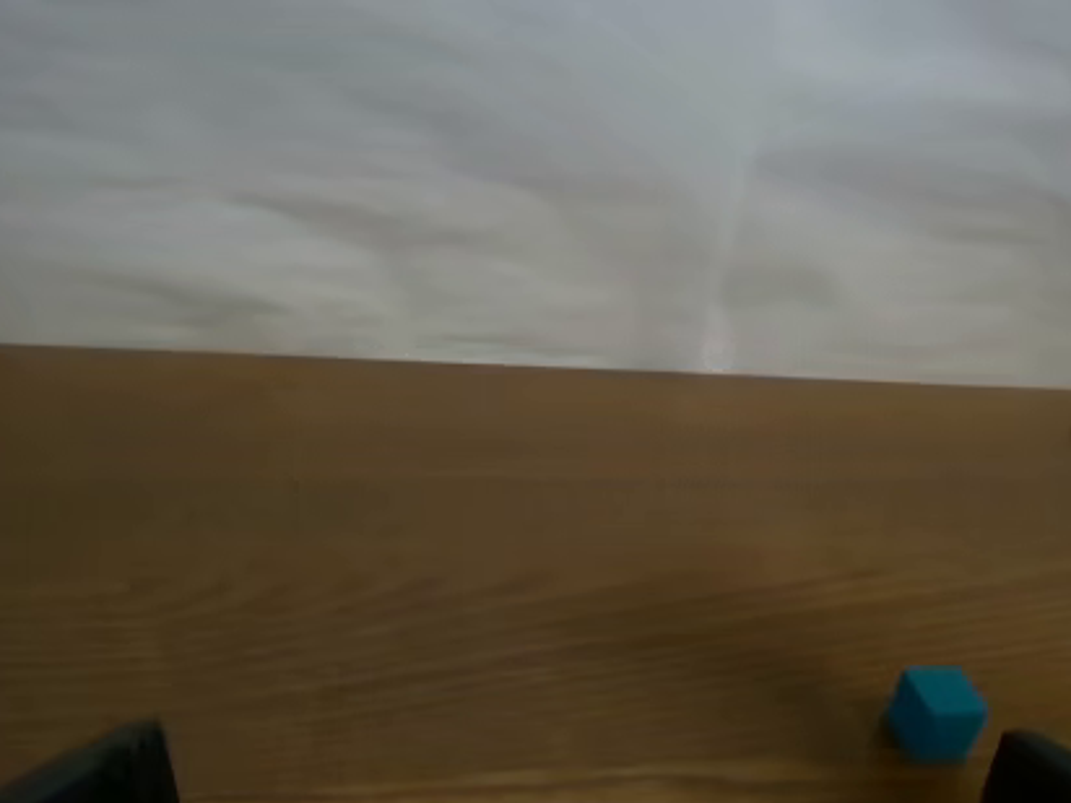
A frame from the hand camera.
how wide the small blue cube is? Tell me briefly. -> 39 mm
